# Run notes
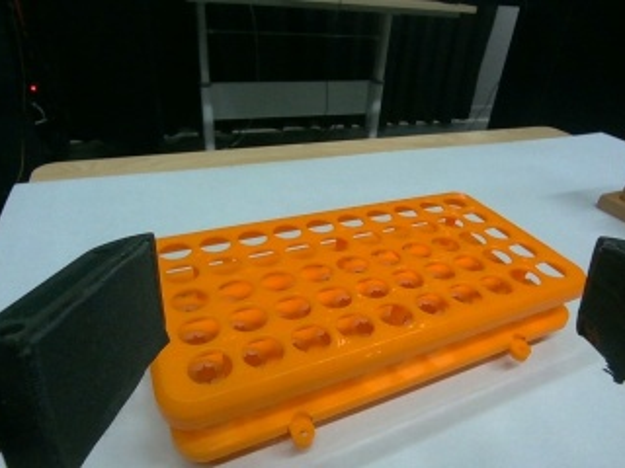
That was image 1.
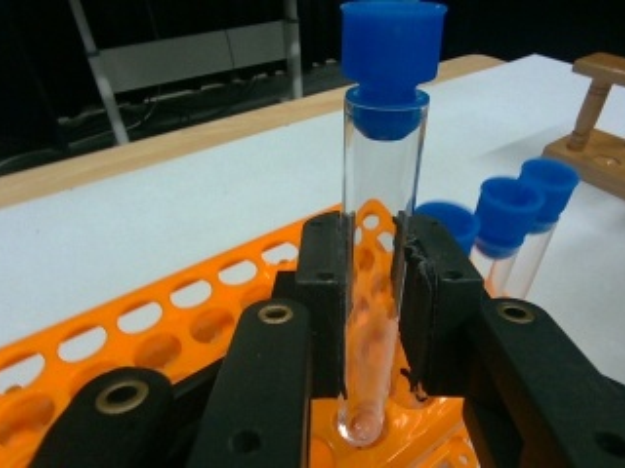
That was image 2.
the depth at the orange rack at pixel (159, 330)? That's 17.1 centimetres.
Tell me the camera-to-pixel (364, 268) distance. 7.5 centimetres.
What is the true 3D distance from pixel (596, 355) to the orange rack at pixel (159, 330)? 20.9 centimetres or so.
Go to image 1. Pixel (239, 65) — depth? About 191.7 centimetres from the camera.
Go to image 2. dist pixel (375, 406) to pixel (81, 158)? Around 42.0 centimetres, point to point.
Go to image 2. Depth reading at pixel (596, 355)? Close to 20.7 centimetres.
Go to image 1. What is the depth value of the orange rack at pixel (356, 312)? It's 20.8 centimetres away.
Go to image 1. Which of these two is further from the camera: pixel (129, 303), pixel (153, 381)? Pixel (153, 381) lies farther out.
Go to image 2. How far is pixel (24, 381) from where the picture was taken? Depth: 16.9 centimetres.
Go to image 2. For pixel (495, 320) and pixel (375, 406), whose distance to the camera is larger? Pixel (375, 406) lies farther out.
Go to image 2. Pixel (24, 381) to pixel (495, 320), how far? Around 18.0 centimetres, point to point.
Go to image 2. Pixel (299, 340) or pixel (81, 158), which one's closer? Should be pixel (299, 340).
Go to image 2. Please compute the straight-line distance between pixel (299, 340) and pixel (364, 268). Best guess: 1.9 centimetres.
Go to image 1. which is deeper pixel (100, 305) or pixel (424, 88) Pixel (424, 88) is farther.
